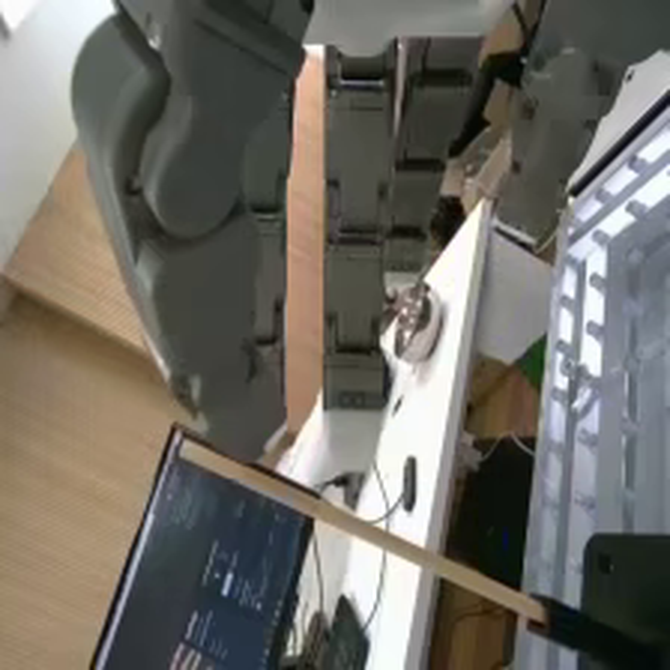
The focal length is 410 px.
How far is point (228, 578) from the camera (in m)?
0.775
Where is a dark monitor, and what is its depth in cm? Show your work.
Pixel: (213, 569)
Endpoints: (132, 547), (295, 604)
Span in pixels = sqrt((295 - 132)**2 + (604 - 547)**2) = 173 px
Physical span ~ 32.6 cm
Depth = focal length * physical span / span in pixels = 410 * 32.6 / 173 = 77.3 cm
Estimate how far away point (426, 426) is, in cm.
60.9
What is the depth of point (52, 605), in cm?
211.0
